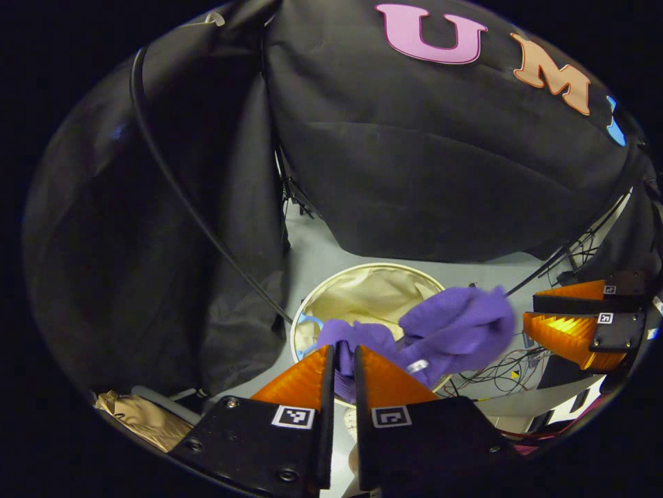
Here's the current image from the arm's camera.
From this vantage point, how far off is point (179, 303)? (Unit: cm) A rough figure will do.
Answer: 47 centimeters
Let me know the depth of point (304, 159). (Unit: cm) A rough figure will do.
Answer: 58 centimeters
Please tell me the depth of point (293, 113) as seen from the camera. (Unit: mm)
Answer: 491 millimeters
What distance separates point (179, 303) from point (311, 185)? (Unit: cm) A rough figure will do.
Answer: 54 centimeters
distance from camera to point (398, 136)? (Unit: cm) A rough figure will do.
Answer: 47 centimeters
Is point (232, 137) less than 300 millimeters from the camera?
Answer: nope
